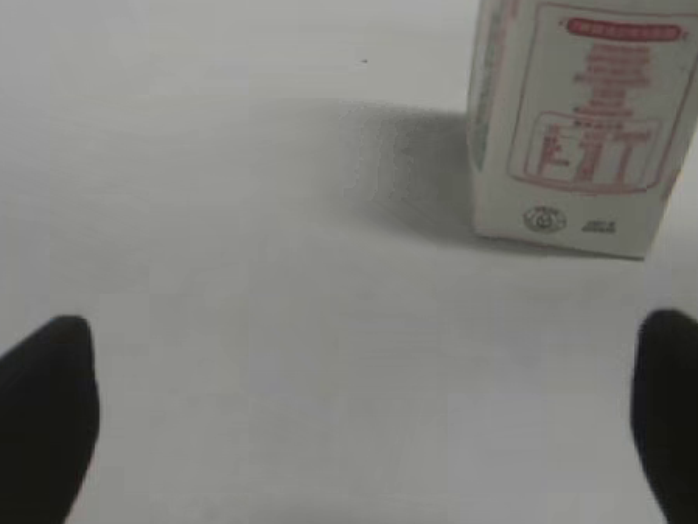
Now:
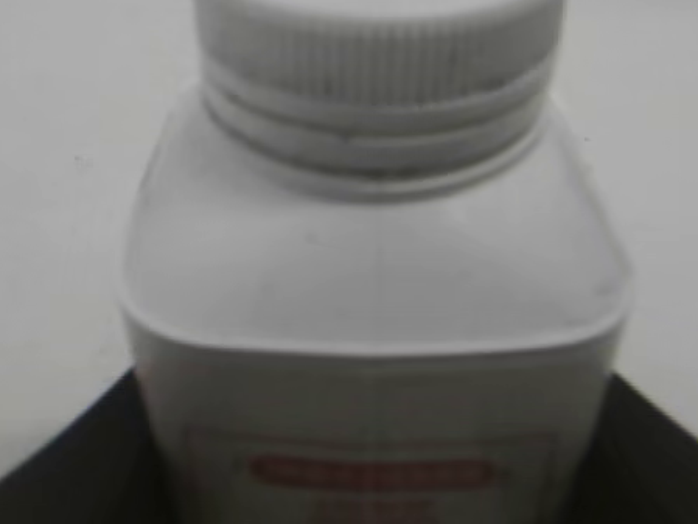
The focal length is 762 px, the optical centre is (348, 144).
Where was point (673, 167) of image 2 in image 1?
hidden
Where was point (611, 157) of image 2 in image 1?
hidden
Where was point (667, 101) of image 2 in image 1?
out of view
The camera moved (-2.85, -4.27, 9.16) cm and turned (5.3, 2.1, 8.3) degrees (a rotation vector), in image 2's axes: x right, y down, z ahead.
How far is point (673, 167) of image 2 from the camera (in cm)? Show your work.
Same point in image 1: hidden, so can't triangulate
Depth ≈ 23.7 cm
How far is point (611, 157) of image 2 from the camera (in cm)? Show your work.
Same point in image 1: hidden, so can't triangulate
Depth ≈ 24.2 cm
